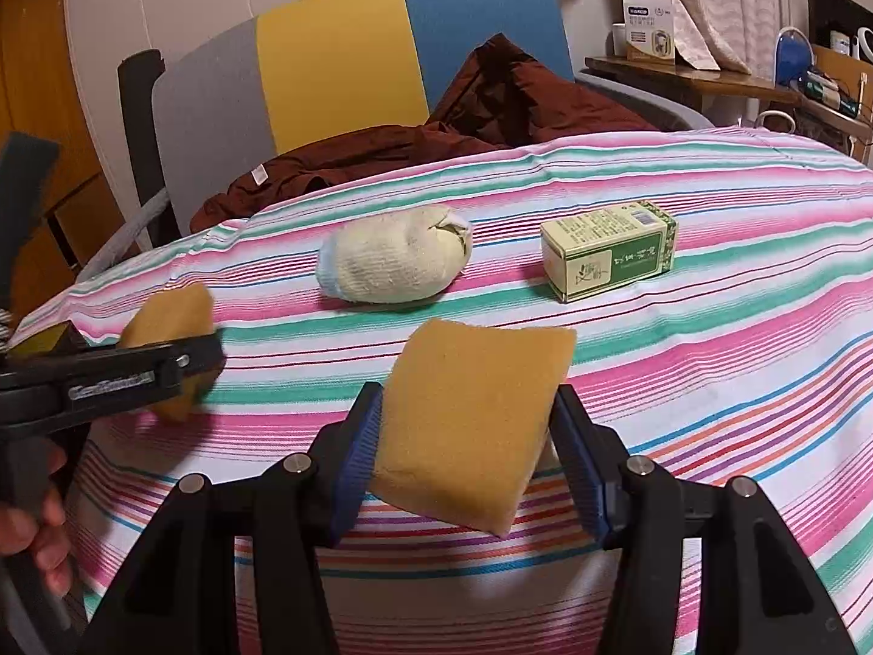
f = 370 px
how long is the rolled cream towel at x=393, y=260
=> 83 mm.
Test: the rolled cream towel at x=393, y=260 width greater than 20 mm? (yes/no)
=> Yes.
